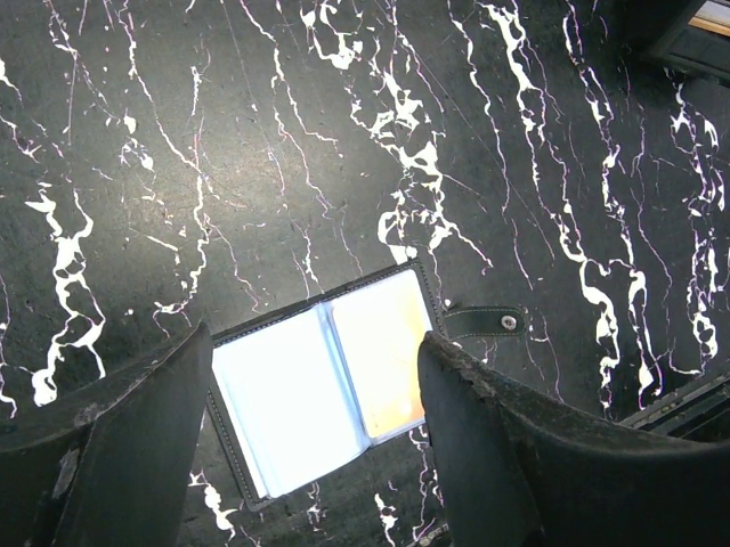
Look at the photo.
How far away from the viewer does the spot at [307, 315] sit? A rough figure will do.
Approx. 29 centimeters.
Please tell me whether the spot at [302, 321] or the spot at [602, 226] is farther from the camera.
The spot at [602, 226].
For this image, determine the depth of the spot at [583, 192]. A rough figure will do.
Approx. 39 centimeters.
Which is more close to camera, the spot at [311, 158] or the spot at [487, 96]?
The spot at [311, 158].
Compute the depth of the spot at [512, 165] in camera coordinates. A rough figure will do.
Approx. 36 centimeters.
